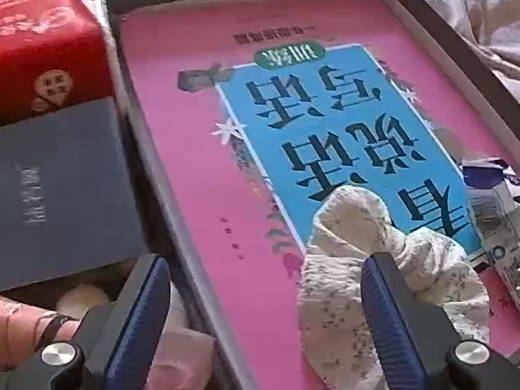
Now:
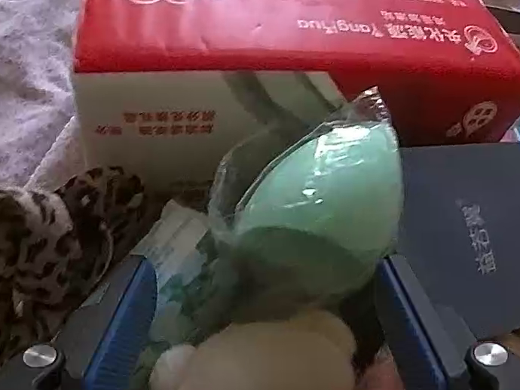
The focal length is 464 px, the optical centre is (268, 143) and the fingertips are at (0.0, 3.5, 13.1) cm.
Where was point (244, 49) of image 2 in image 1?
out of view
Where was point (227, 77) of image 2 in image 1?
out of view
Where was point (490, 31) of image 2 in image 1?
[75, 6]
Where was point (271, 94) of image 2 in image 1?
out of view
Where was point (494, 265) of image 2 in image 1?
[44, 216]
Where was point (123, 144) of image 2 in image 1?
out of view
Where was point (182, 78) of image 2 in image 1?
out of view
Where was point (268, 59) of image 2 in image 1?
out of view
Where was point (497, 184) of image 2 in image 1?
[65, 142]
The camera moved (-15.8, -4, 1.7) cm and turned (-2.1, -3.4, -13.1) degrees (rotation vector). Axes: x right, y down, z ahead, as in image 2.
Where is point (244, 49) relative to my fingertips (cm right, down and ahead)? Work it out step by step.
In image 1: out of view, so can't triangulate
Depth ≈ 14.1 cm
Right of the camera = (x − centre x) × depth ÷ focal length = (244 − 268) × 14.1 ÷ 464 = -0.7 cm
Down from the camera = (y − centre y) × depth ÷ focal length = (49 − 143) × 14.1 ÷ 464 = -2.9 cm
From the fingertips = (right, down, depth) − fingertips = (-0.7, -2.9, 14.1) − (0.0, 3.5, 13.1) = (-0.7, -6.4, 1.0) cm
Between the fingers? no
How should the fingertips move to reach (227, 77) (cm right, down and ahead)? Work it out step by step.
In image 1: out of view, so can't triangulate
Depth ≈ 13.7 cm
Right of the camera = (x − centre x) × depth ÷ focal length = (227 − 268) × 13.7 ÷ 464 = -1.2 cm
Down from the camera = (y − centre y) × depth ÷ focal length = (77 − 143) × 13.7 ÷ 464 = -1.9 cm
From the fingertips = (right, down, depth) − fingertips = (-1.2, -1.9, 13.7) − (0.0, 3.5, 13.1) = (-1.2, -5.4, 0.6) cm
Between the fingers? no
